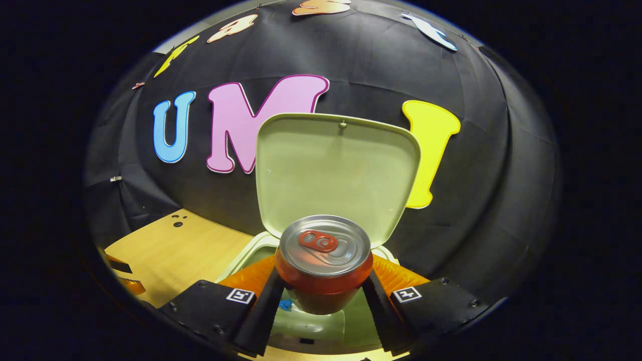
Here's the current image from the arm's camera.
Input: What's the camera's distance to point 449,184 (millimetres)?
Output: about 331 millimetres
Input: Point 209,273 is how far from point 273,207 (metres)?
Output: about 0.443 metres
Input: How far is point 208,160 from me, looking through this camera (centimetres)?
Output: about 41.0 centimetres
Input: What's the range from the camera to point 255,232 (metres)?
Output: about 0.577 metres
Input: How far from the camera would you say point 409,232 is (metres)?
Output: about 0.425 metres
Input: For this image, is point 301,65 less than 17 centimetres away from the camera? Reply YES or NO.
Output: NO
